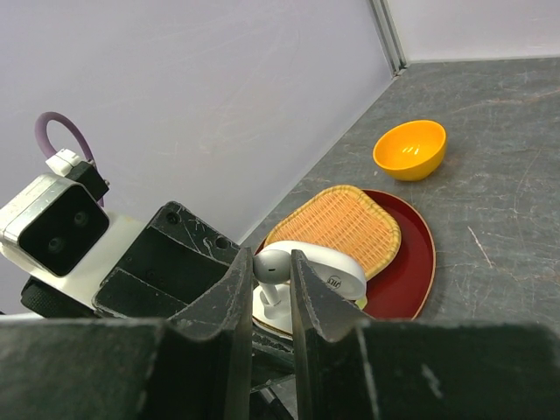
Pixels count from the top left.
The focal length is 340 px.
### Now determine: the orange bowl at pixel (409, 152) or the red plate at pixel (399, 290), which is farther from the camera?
The orange bowl, I'd say.

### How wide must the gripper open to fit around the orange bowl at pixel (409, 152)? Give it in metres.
Maybe 0.111m.

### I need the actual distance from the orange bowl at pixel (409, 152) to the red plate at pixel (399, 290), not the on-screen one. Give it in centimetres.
They're about 24.3cm apart.

